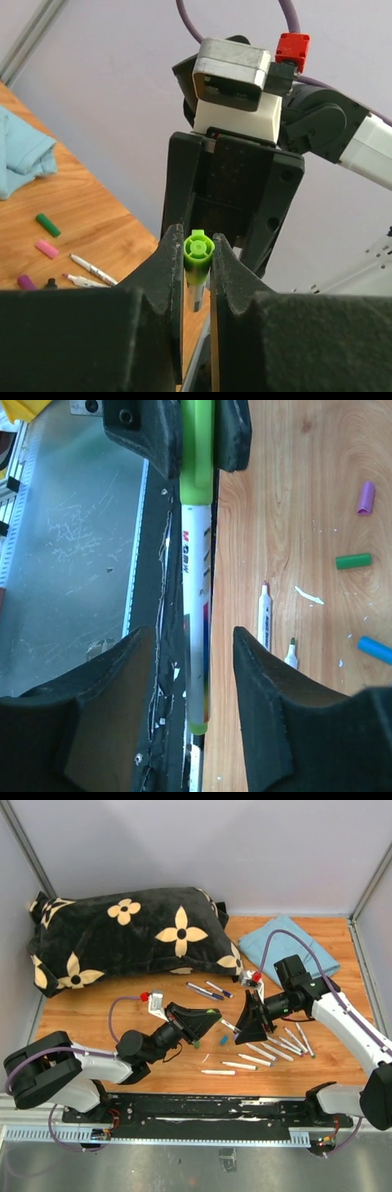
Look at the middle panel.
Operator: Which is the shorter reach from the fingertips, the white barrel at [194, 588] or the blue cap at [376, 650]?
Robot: white barrel
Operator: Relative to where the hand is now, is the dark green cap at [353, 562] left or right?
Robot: right
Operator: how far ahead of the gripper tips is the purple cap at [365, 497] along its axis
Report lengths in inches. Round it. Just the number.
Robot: 7
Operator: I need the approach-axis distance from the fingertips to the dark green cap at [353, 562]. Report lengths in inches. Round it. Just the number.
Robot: 5
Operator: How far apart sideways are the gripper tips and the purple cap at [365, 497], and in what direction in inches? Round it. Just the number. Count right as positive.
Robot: 6
